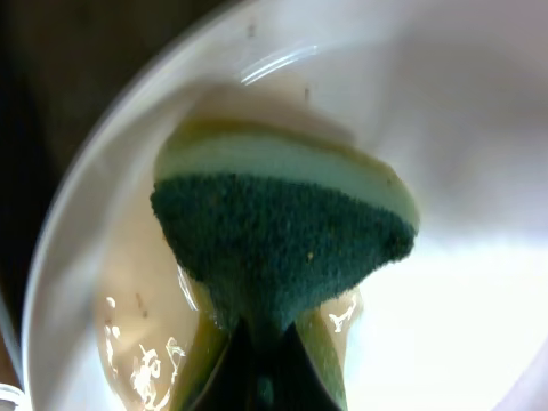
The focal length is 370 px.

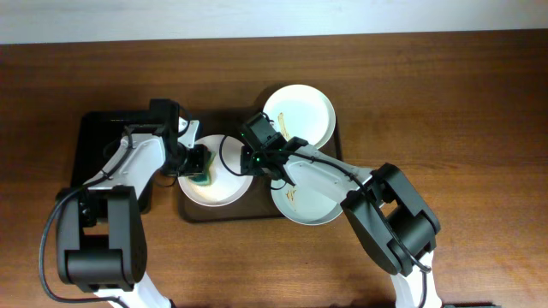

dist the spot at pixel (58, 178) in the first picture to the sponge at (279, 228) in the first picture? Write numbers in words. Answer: Six centimetres.
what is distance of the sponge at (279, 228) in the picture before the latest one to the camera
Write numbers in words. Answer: Eight centimetres.
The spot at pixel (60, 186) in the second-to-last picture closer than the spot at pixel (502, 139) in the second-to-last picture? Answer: Yes.
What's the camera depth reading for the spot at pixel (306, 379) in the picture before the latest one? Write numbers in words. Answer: Six centimetres.
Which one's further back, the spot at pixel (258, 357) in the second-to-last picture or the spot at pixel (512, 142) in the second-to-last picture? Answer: The spot at pixel (512, 142) in the second-to-last picture.
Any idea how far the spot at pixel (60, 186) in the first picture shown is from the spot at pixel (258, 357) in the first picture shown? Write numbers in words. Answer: Six centimetres.
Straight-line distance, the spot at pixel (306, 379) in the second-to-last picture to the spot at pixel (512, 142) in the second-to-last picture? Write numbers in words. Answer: Nine centimetres.
